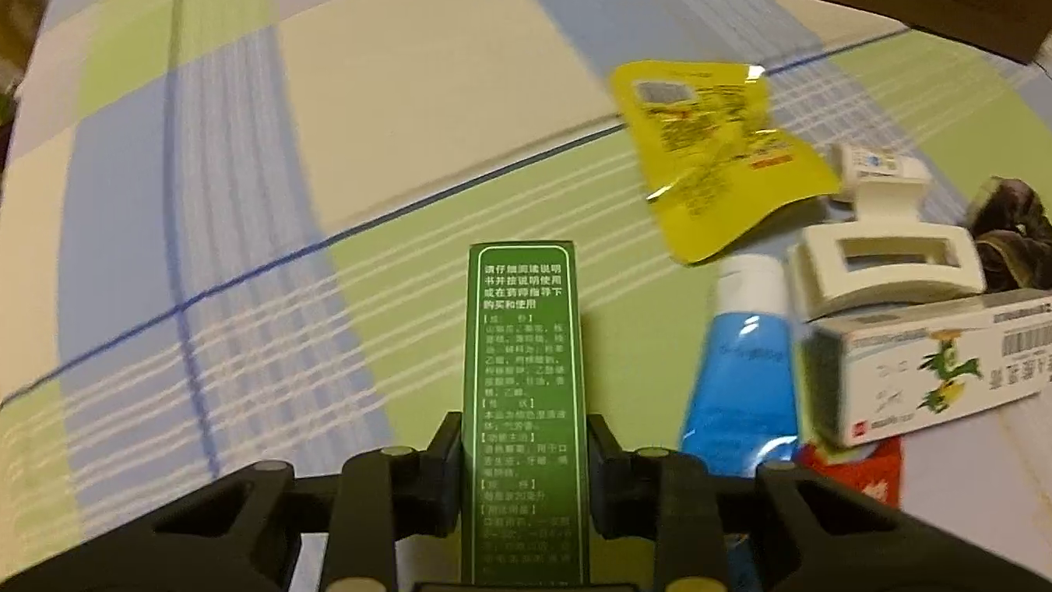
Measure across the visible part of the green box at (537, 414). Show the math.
Actual span ≈ 2.9 cm
Opposite edges: (463, 414), (585, 414)
Span in the image = 585 - 463 = 122 px
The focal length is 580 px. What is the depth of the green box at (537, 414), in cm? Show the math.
Distance = focal length · actual span / span in the image = 580 · 2.9 / 122 = 13.8 cm
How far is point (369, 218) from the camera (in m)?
0.237
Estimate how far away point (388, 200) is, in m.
0.241
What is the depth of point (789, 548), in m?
0.070
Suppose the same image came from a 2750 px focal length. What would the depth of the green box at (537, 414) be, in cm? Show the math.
Distance = focal length · actual span / span in the image = 2750 · 2.9 / 122 = 65.4 cm
